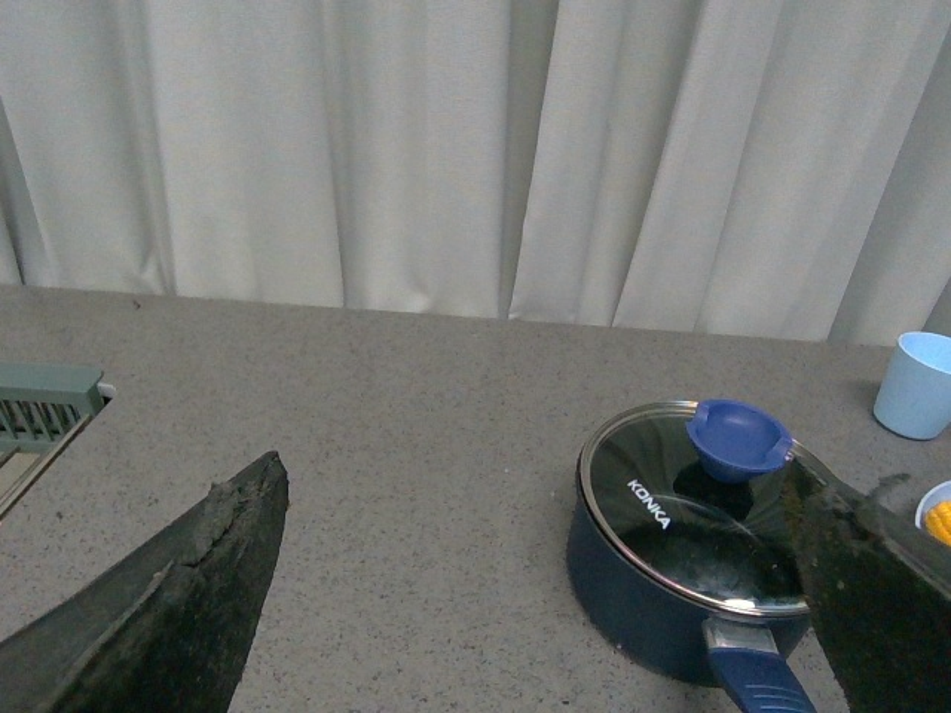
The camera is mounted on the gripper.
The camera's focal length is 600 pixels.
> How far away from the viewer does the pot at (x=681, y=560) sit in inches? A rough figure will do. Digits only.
13
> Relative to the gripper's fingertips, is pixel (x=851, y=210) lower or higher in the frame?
higher
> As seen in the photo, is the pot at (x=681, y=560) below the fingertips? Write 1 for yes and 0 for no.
1
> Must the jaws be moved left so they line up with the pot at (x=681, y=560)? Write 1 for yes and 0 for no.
0
